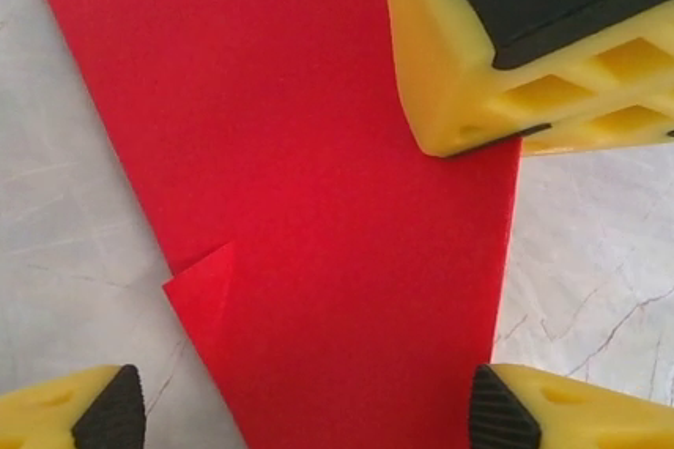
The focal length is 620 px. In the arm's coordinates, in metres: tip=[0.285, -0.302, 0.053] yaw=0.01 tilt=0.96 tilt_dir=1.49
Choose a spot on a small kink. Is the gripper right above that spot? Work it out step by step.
Small kink: at (203, 281)
Where the gripper would land: (286, 418)
Offset right in the image ≈ -0.017 m
Offset up in the image ≈ 0.027 m
Image right, in the arm's axes = (cos(yaw), sin(yaw)) = (cos(0.01), sin(0.01)) = (1.000, 0.010)
Image up, in the arm's axes = (-sin(yaw), cos(yaw)) = (-0.010, 1.000)
Move = offset right × image right + offset up × image up = -0.017 × (1.000, 0.010) + 0.027 × (-0.010, 1.000) = (-0.017, 0.027) m
Goal = tip + move = (0.285, -0.302) + (-0.017, 0.027) = (0.268, -0.275) m
Length of the move = √((-0.017)² + 0.027²) = 0.032 m
Lined up (within 0.02 m)? 0.032 ≥ 0.02, so no
